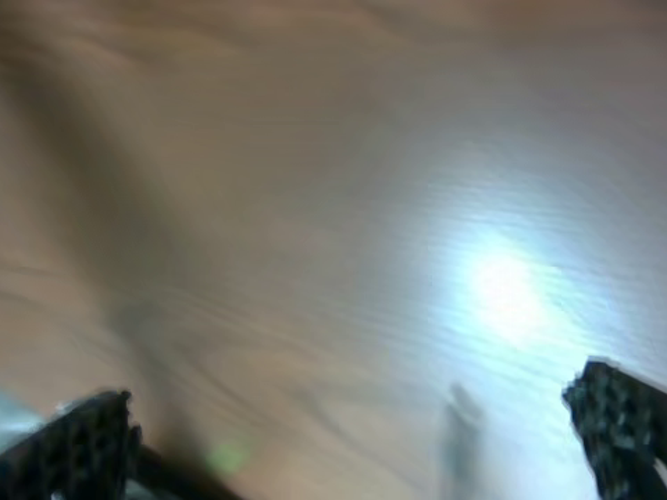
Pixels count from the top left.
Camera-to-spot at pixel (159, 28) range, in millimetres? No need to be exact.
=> About 256 mm
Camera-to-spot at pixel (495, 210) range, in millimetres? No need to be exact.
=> About 189 mm
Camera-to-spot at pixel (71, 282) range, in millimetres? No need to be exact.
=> About 447 mm
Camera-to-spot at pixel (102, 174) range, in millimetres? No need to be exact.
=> About 345 mm
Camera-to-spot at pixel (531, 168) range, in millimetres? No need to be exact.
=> About 175 mm
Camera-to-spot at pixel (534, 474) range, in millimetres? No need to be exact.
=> About 227 mm
